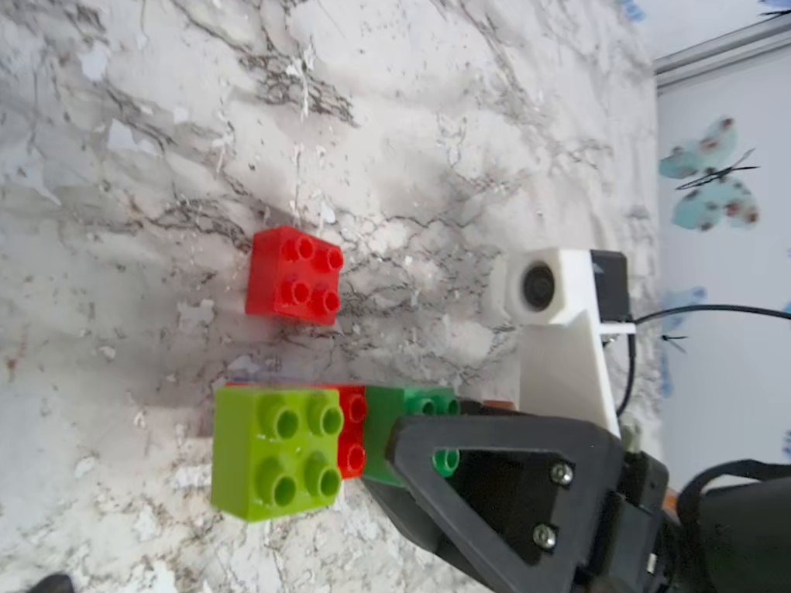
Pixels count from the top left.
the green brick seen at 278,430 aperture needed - 3.6 centimeters
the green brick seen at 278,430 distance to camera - 14.5 centimeters
